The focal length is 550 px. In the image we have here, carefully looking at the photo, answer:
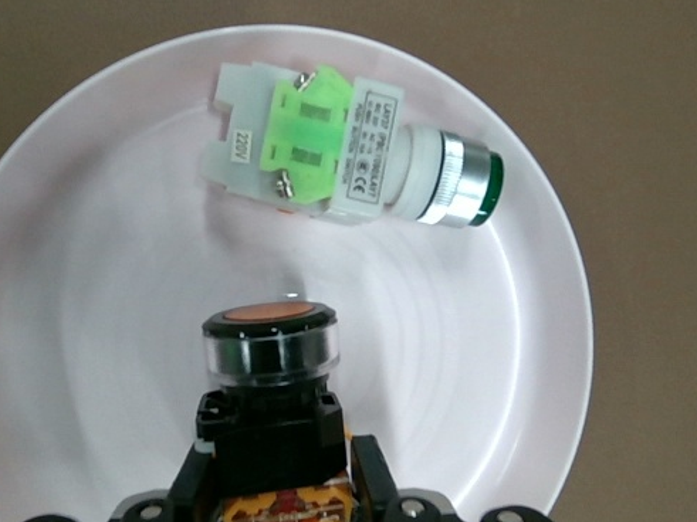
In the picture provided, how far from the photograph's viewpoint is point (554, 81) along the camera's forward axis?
190mm

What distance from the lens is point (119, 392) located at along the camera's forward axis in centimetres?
15.7

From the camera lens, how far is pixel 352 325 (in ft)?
0.566

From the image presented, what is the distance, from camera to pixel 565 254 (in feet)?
0.568

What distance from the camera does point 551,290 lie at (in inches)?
7.01

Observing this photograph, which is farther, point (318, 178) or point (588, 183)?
point (588, 183)

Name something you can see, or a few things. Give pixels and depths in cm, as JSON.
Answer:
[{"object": "plate", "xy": [53, 348], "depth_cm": 15.2}, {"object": "switch", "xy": [342, 162], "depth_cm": 14.3}, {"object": "orange round cap", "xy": [271, 317], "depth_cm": 13.6}]

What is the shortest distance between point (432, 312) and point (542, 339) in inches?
1.46

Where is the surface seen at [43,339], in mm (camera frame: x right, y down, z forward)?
(-86, 22, 151)

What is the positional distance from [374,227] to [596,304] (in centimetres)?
8.6

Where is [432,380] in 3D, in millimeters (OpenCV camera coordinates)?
(27, 39, 178)

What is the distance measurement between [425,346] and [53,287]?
0.371 ft

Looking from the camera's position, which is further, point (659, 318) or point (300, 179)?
point (659, 318)

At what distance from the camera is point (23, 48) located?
15.1 centimetres

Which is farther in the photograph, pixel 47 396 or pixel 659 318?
pixel 659 318

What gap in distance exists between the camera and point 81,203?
0.152m

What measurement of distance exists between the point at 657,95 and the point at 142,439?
208mm

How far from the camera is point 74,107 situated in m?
0.140
